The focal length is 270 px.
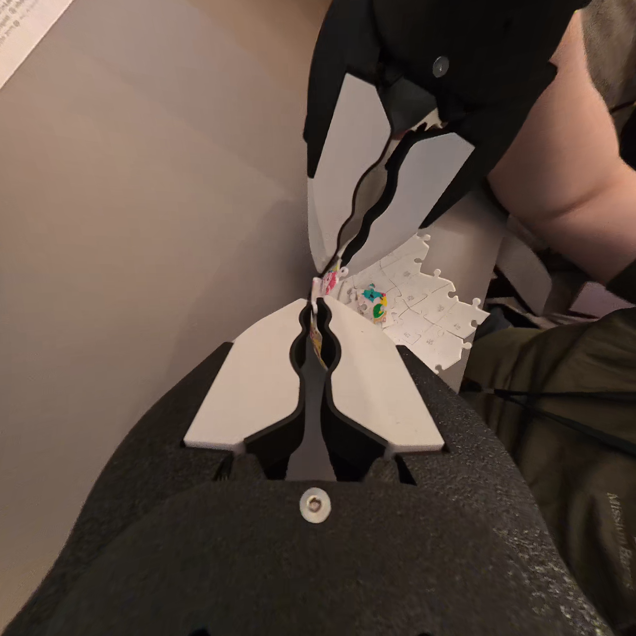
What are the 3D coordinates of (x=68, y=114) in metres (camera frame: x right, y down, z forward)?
(-0.144, -0.118, 0.154)

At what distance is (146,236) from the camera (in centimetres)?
17.4

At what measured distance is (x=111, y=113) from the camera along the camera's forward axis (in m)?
0.16

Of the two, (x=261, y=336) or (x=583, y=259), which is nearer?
(x=261, y=336)

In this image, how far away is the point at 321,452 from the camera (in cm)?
23.7

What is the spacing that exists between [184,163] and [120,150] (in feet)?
0.12

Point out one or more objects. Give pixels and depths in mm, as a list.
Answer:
- white sheet (20, 31): 144 mm
- grey table (137, 206): 171 mm

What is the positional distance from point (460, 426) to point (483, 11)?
0.14m

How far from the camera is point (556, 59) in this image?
20.0 cm

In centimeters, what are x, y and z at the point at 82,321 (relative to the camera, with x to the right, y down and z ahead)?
(-14.3, 0.2, 16.2)

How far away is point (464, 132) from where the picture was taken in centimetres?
11.6

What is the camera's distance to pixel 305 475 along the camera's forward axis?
232mm

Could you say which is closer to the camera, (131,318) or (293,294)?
(131,318)

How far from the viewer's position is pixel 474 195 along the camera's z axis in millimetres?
304

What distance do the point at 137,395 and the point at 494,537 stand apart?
0.650 feet

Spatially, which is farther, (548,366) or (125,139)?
(548,366)

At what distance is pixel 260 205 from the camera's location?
204 mm

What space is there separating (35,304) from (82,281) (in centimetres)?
2.5
